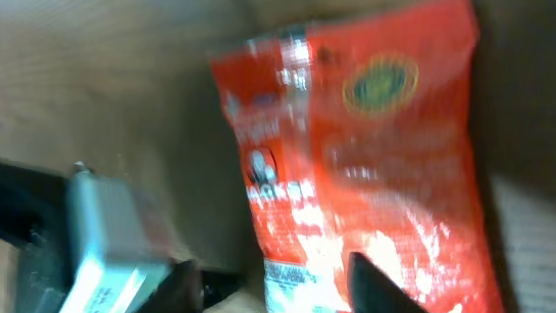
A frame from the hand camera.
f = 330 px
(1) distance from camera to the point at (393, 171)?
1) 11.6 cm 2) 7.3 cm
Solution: 1) 11.6 cm
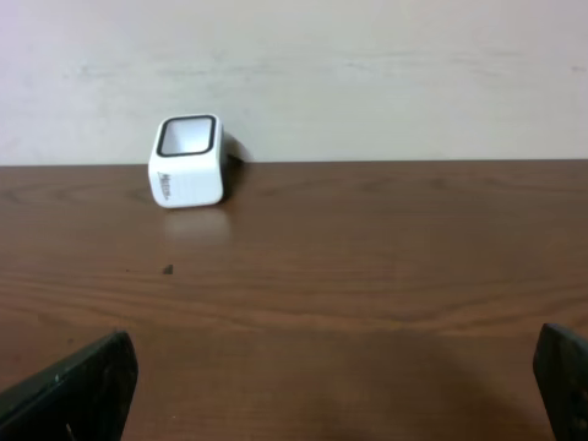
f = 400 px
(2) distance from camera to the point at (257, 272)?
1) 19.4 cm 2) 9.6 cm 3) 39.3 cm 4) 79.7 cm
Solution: 3) 39.3 cm
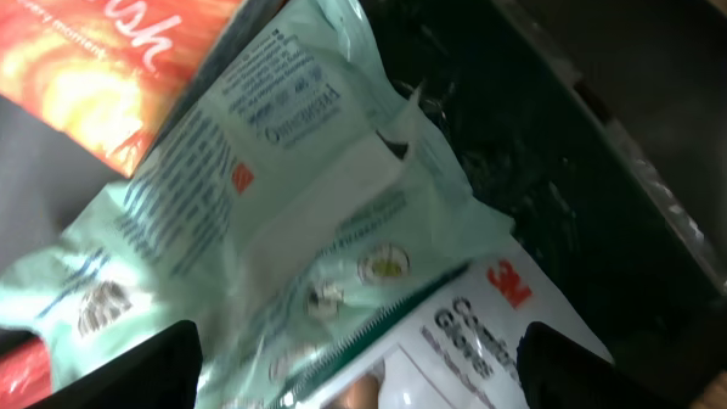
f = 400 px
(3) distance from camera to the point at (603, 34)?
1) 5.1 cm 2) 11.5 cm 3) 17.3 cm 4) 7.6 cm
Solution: 2) 11.5 cm
